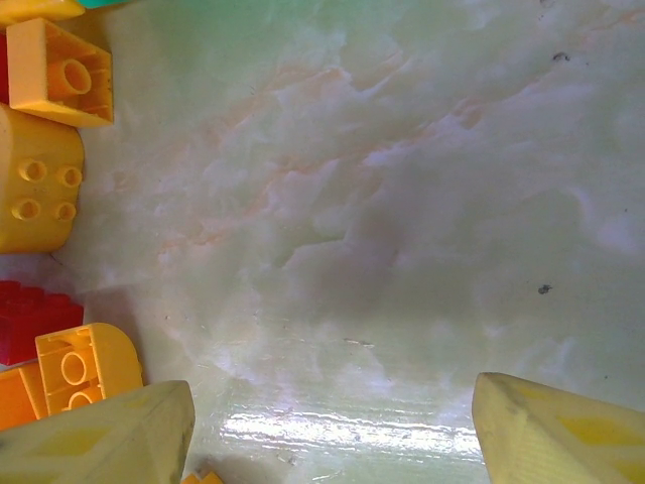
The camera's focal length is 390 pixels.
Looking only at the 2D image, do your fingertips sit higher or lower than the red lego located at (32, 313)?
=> lower
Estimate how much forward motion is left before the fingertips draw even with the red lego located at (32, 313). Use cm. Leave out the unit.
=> 6.3
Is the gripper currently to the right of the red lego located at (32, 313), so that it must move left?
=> yep
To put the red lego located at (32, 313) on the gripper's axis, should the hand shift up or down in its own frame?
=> down
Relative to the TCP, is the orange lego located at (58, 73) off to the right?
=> nope
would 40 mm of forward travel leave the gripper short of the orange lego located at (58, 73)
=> yep
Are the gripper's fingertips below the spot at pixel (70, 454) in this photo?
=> nope
